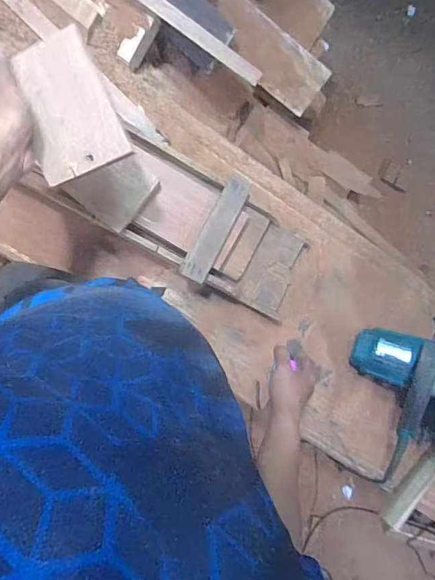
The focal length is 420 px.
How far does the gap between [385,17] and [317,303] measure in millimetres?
1392

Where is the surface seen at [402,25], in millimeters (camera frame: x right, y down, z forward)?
(734, -1053, 1729)

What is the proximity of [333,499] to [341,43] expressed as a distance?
70.80 inches

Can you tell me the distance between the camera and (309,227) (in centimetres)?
84.8

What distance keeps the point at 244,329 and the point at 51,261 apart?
1.283 feet

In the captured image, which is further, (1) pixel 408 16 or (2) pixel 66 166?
(1) pixel 408 16

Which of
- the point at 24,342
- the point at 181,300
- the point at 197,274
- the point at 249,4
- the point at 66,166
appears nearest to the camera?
the point at 24,342

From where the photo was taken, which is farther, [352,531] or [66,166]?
[352,531]

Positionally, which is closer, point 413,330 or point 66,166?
point 66,166

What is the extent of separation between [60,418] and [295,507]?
44.2 centimetres

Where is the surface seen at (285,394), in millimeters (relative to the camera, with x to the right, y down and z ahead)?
(105, 162, 651)

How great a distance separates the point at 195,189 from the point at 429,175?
1419 mm

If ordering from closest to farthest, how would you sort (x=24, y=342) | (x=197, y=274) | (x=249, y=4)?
(x=24, y=342) < (x=197, y=274) < (x=249, y=4)

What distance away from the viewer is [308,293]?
84.9cm

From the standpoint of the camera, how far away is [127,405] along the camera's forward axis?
27.4cm

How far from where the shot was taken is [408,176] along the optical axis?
1.77 metres

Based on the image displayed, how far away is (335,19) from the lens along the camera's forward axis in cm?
172.1

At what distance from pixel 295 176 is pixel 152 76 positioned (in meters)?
0.42

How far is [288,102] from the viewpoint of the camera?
96.7 centimetres

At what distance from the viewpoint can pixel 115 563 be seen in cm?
18.0

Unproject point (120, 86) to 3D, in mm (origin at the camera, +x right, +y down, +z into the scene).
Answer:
(-181, -380, 789)

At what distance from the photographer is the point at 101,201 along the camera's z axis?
65.8 cm

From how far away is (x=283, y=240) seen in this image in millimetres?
805
